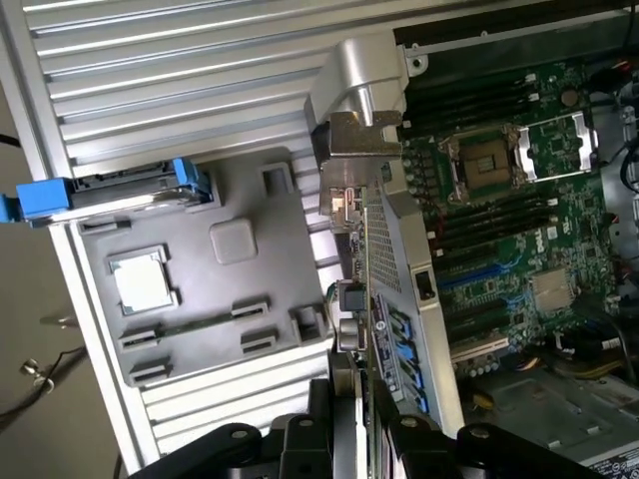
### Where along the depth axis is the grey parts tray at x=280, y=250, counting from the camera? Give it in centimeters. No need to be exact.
I'd say 42 centimeters.

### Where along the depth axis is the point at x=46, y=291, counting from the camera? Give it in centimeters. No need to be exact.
I'd say 115 centimeters.

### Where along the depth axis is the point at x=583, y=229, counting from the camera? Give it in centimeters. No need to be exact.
I'd say 45 centimeters.

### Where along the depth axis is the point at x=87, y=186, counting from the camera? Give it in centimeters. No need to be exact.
I'd say 24 centimeters.

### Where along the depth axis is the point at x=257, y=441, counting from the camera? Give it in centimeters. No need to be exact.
I'd say 10 centimeters.

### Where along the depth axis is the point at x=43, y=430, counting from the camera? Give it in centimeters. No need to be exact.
I'd say 119 centimeters.

